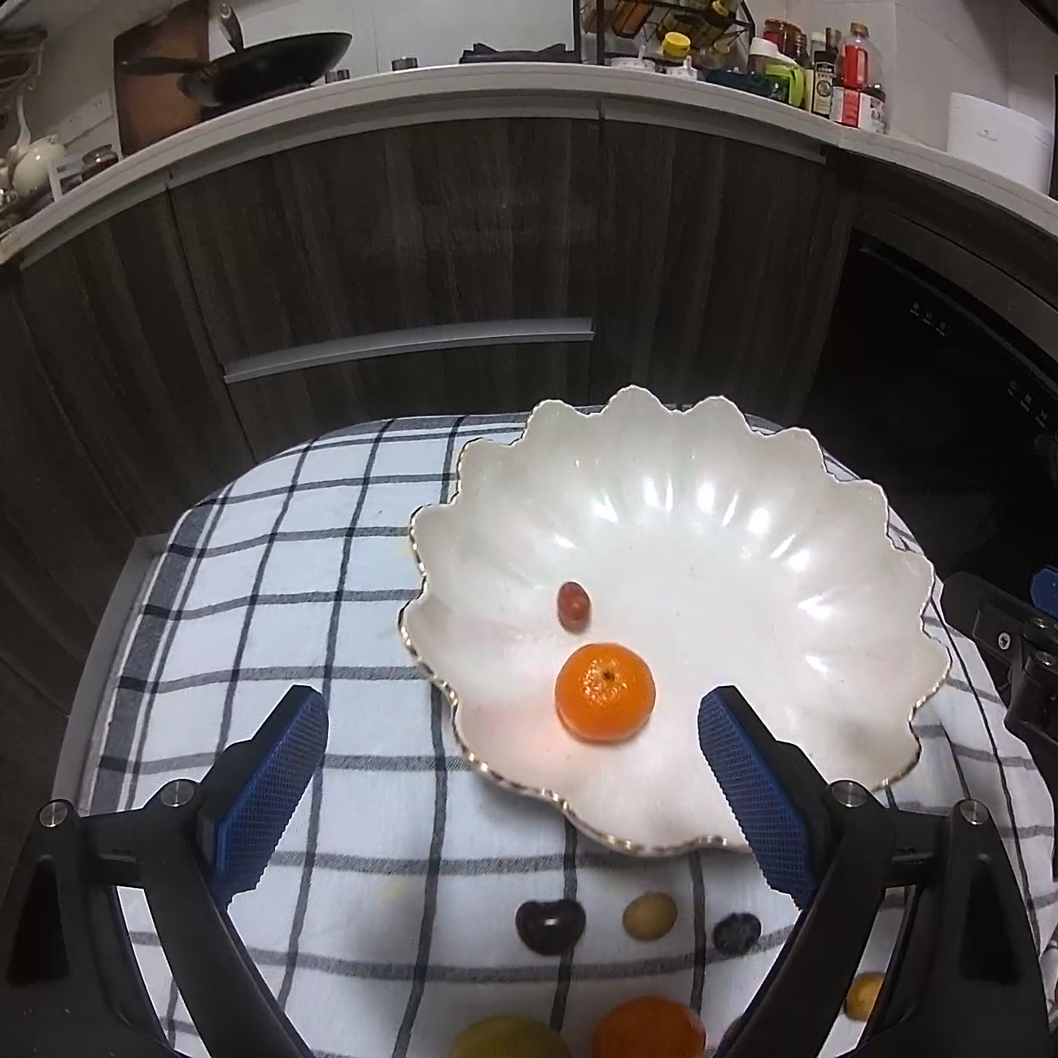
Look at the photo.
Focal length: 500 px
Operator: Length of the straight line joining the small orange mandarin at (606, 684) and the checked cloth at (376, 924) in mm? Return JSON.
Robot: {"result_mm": 154}
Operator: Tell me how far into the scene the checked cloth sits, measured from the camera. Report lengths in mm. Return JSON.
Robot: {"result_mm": 173}
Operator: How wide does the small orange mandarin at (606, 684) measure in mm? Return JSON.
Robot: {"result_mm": 46}
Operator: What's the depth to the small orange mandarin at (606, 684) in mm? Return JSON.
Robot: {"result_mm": 211}
